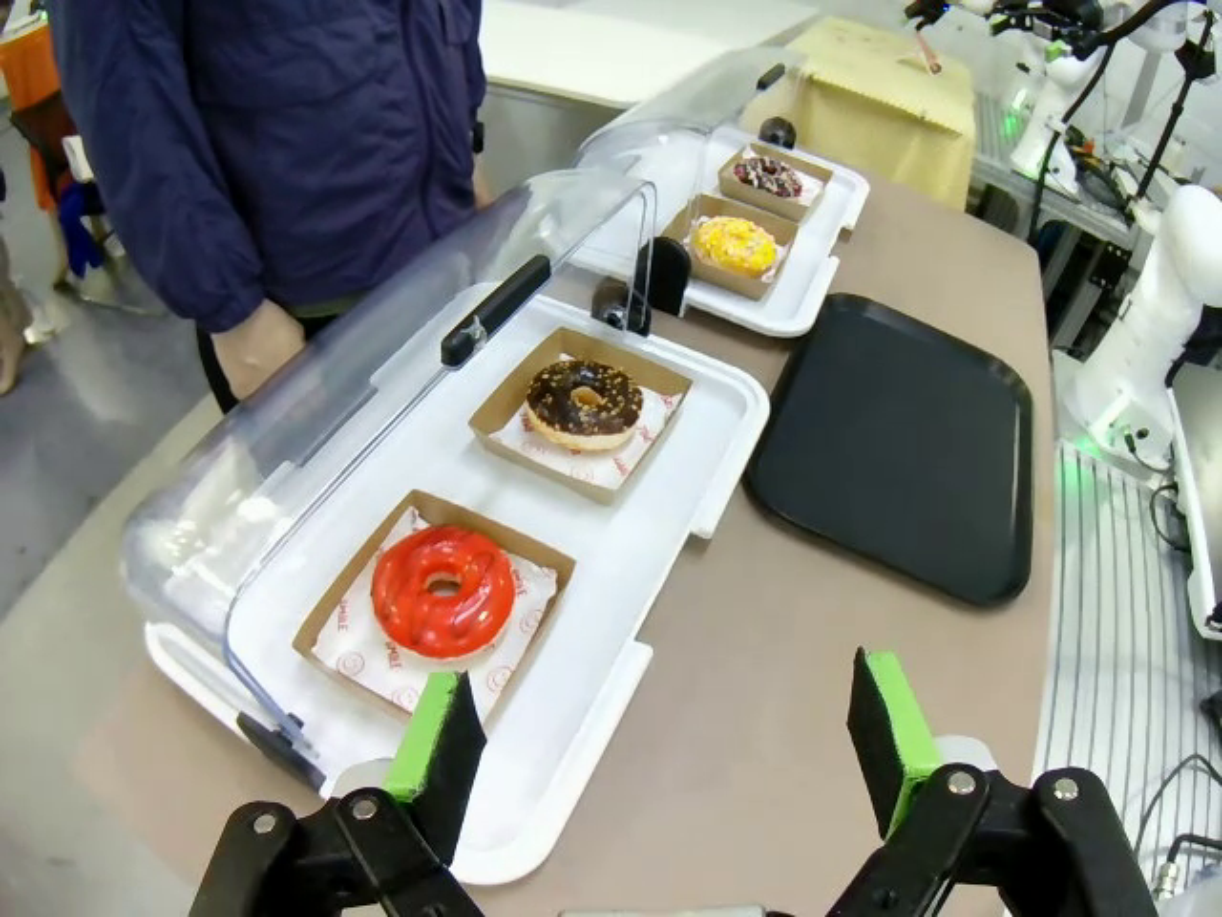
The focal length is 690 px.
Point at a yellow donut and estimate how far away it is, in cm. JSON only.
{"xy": [732, 243], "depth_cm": 72.3}
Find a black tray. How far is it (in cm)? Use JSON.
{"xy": [892, 453], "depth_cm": 59.5}
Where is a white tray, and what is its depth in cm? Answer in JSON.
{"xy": [548, 730], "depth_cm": 40.5}
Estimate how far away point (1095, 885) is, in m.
0.063
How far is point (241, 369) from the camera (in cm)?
62.5
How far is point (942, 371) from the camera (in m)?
0.680
